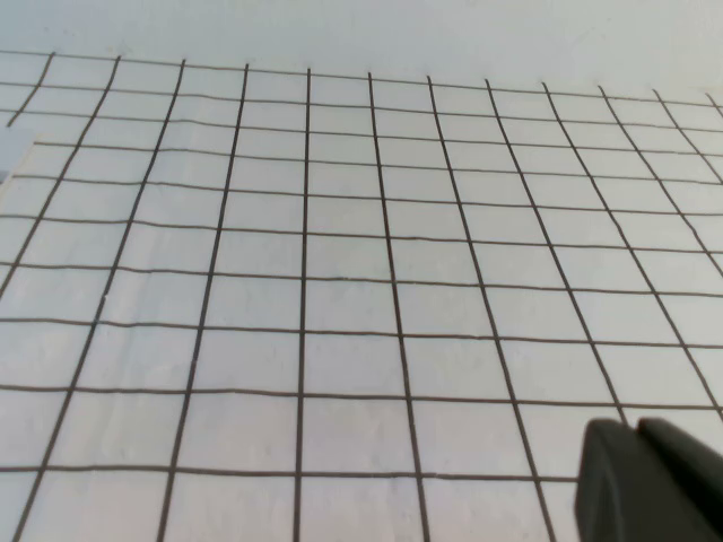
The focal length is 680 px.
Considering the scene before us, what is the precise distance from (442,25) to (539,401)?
34.7 cm

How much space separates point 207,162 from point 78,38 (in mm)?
183

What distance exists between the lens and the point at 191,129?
0.478m

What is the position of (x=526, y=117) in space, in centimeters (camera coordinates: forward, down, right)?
(55.1, -13.5, 13.4)

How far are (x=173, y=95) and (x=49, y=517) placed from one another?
34.3 cm

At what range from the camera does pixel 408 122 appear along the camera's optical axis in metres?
0.524

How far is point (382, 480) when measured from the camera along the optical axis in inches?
11.17

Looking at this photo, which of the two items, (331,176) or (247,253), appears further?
(331,176)

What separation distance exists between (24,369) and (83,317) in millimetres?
38

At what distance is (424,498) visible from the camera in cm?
28.0

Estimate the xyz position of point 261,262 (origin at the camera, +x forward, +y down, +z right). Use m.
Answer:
(0.380, -0.013, -0.054)

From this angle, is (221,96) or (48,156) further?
(221,96)

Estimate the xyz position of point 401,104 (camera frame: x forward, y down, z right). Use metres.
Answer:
(0.544, -0.144, 0.034)

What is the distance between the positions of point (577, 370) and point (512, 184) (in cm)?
17.0

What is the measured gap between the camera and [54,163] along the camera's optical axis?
1.401 feet

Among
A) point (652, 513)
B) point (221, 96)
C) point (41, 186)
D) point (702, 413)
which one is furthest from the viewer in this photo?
point (221, 96)

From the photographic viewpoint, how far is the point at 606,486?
10.1cm

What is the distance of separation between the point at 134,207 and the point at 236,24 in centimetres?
21.1

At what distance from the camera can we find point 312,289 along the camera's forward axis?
36.8 cm

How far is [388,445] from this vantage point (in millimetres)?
297

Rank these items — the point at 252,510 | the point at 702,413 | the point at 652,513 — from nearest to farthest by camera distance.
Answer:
the point at 652,513 → the point at 252,510 → the point at 702,413

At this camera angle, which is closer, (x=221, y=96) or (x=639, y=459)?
(x=639, y=459)

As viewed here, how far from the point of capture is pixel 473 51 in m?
0.569
